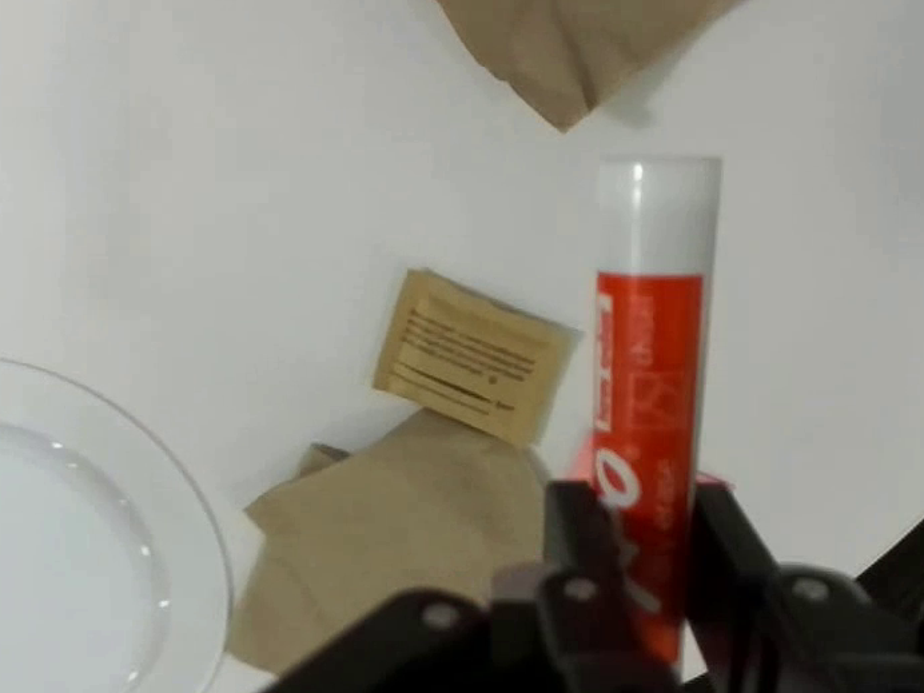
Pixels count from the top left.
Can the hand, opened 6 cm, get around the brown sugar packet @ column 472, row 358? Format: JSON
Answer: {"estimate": true}
